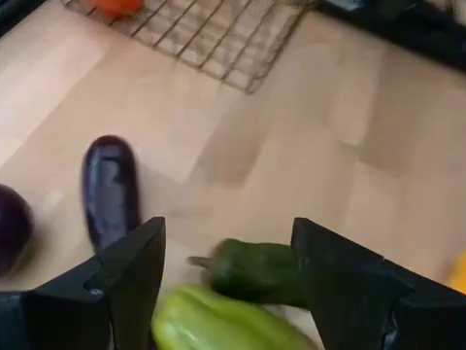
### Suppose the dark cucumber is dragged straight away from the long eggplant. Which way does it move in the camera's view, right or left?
right

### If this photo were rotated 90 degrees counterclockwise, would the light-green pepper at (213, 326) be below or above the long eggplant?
above

